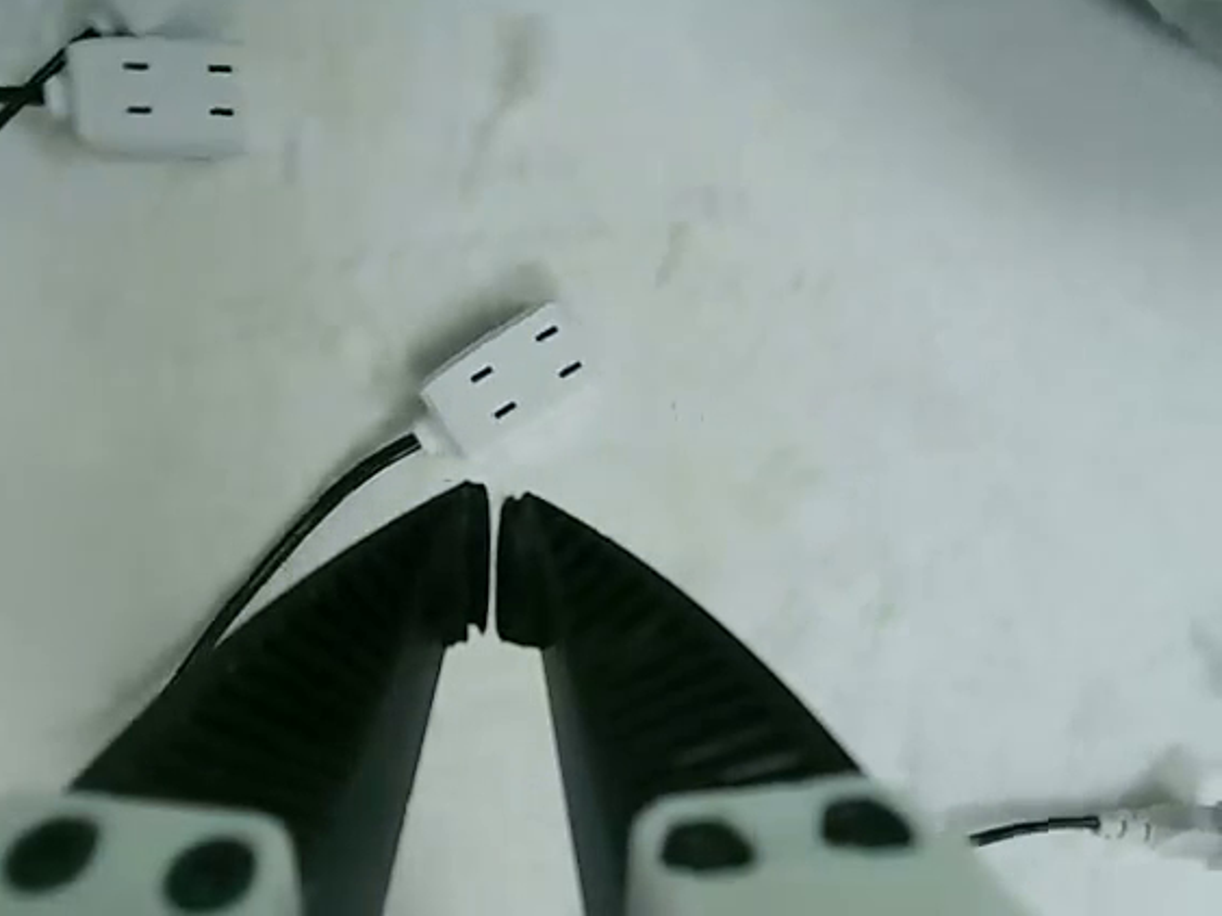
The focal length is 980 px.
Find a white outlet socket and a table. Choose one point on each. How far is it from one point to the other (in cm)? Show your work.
White outlet socket: at (511, 389), depth ≈ 28.4 cm
Table: at (875, 309), depth ≈ 29.3 cm
Offset across the image ≈ 11.1 cm
Depth offset = 29.3 - 28.4 = 0.9 cm
Total distance = sqrt(offset across the image^2 + depth offset^2) = sqrt(11.1^2 + 0.9^2) = 11.1 cm
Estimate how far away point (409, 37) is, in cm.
28.7
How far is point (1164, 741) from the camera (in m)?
0.296
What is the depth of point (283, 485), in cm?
28.4
